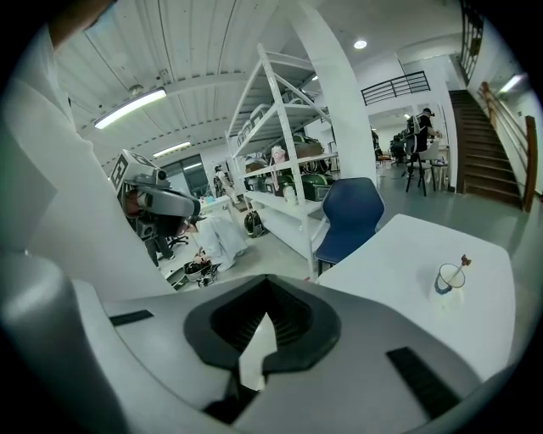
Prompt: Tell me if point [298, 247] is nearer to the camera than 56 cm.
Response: no

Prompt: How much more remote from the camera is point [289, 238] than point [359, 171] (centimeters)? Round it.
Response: 60 cm

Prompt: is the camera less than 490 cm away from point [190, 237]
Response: yes

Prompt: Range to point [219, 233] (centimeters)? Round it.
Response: 139 cm

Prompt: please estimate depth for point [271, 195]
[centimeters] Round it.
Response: 187 cm

